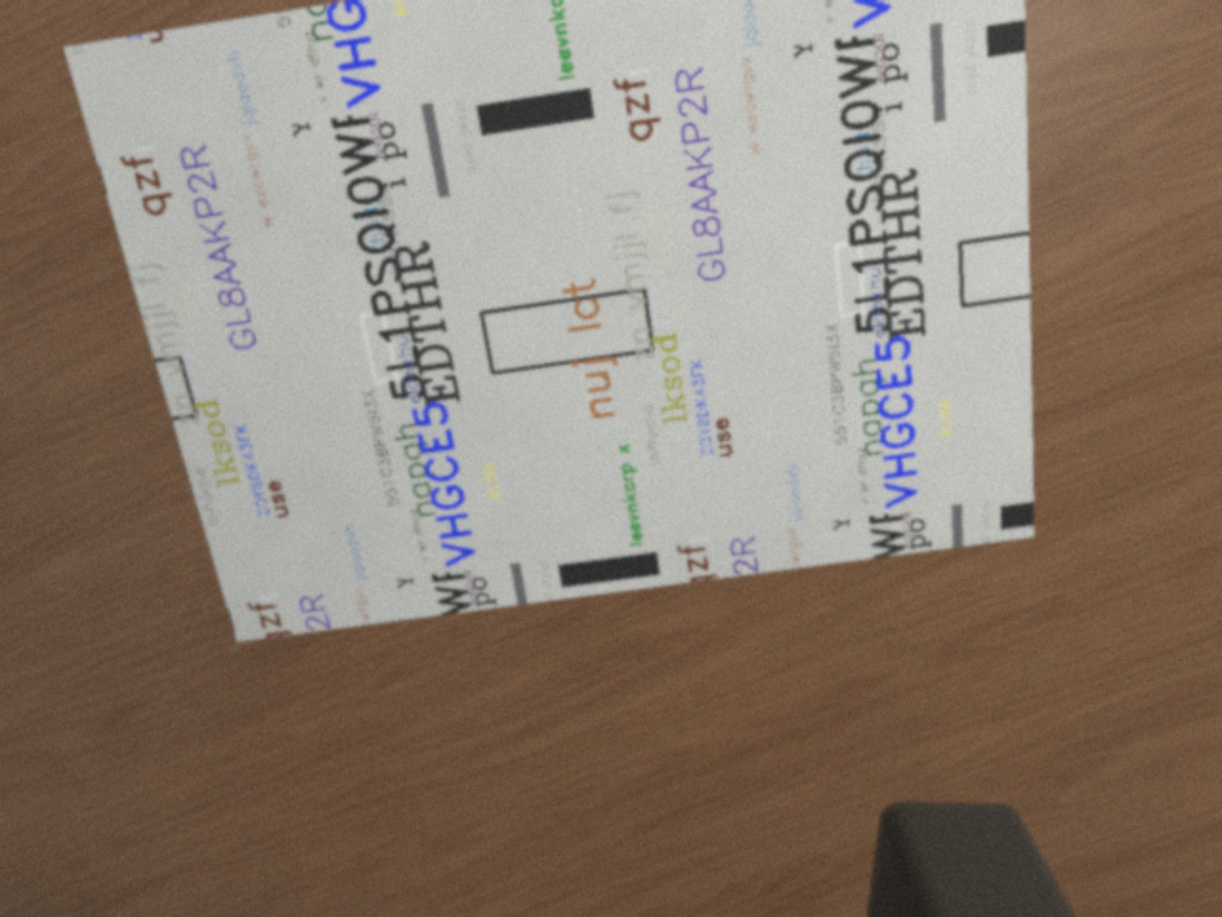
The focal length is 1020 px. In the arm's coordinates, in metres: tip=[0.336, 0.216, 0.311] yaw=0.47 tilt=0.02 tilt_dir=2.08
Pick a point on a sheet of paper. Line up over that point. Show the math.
Sheet of paper: at (575, 291)
Where the gripper would land: (553, 291)
Gap right in the picture ≈ 0.007 m
Gap up in the picture ≈ 0.001 m
Picture right, in the arm's axes = (cos(yaw), sin(yaw)) = (cos(0.47), sin(0.47)) = (0.892, 0.453)
Picture up, in the arm's axes = (-sin(yaw), cos(yaw)) = (-0.453, 0.892)
Move = gap right × picture right + gap up × picture up = 0.007 × (0.892, 0.453) + 0.001 × (-0.453, 0.892) = (0.006, 0.004) m
Target = tip + move = (0.336, 0.216) + (0.006, 0.004) = (0.342, 0.220) m
Distance to move = √(0.006² + 0.004²) = 0.007 m
Lined up before the move (within 0.02 m)? 0.007 < 0.02, so yes
